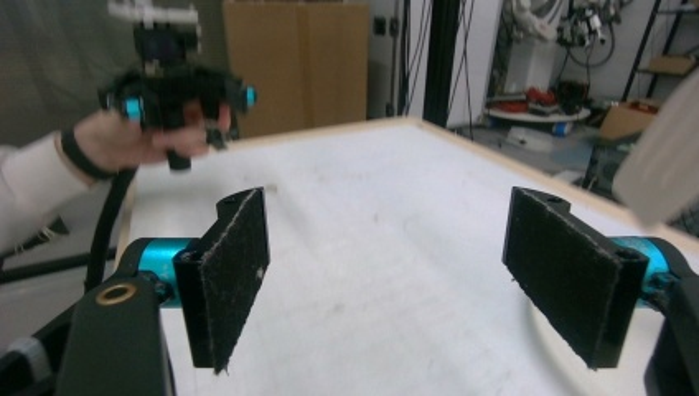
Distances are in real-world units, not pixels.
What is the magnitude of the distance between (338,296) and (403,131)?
1.531 ft

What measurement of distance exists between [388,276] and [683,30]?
11.236 ft

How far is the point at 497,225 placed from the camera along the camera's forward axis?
0.400 m

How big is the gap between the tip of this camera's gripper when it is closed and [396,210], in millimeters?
323

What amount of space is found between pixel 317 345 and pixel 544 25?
289.0 cm

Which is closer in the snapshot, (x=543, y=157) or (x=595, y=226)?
(x=595, y=226)

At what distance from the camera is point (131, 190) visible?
48.4 centimetres

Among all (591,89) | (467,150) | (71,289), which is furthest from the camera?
(591,89)

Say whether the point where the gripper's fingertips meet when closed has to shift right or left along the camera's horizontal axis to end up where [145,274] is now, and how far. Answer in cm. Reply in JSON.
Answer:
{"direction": "left", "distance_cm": 5.0}

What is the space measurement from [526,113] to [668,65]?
90.0 cm

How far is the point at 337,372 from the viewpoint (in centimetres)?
24.1

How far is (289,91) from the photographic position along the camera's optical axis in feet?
6.296

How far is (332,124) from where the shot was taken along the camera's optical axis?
6.834 ft

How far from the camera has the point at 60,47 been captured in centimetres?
210.7

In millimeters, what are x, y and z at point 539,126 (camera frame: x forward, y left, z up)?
(2752, -1470, 548)

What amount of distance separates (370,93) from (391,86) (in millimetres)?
277

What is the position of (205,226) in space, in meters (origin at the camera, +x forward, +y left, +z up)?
(0.402, 0.162, -0.033)

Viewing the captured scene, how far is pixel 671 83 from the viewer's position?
8.525ft

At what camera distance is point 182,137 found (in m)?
0.378

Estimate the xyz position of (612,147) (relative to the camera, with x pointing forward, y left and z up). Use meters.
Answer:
(1.442, -1.067, 0.201)

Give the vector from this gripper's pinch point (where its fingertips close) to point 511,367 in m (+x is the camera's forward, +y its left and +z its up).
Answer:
(0.130, -0.102, -0.109)

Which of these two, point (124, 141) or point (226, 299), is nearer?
point (226, 299)

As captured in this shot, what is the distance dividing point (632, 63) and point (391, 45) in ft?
6.352

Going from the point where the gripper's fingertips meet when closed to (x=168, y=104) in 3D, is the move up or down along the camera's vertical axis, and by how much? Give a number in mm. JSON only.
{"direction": "up", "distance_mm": 102}

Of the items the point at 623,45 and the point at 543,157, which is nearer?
the point at 543,157

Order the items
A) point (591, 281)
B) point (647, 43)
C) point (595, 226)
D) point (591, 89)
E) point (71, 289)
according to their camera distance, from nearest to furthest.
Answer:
point (591, 281) → point (595, 226) → point (71, 289) → point (647, 43) → point (591, 89)

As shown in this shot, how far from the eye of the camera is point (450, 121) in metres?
2.518
